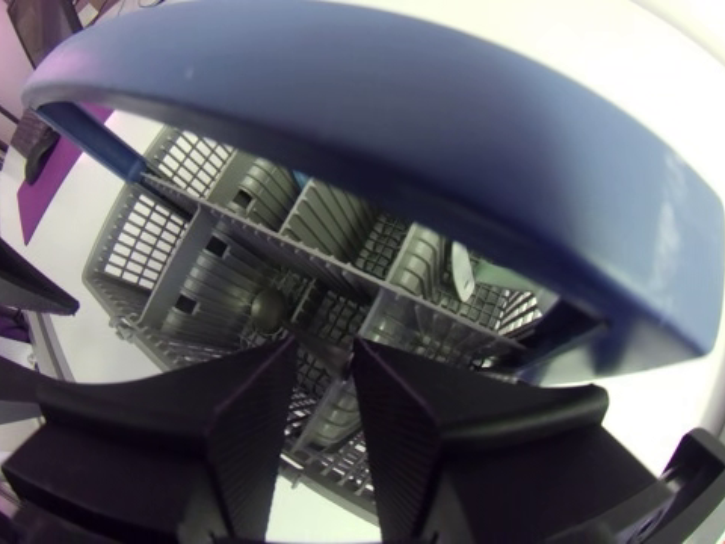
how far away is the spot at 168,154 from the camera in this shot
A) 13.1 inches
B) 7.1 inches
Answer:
B
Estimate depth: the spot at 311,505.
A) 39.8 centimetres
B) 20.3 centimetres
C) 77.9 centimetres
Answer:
B
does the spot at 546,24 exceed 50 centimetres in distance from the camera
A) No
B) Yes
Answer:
A
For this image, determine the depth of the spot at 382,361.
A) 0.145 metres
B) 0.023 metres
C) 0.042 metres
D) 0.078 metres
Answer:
D
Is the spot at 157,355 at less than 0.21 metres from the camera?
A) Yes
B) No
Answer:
A
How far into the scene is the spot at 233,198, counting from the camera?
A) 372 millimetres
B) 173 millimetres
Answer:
B
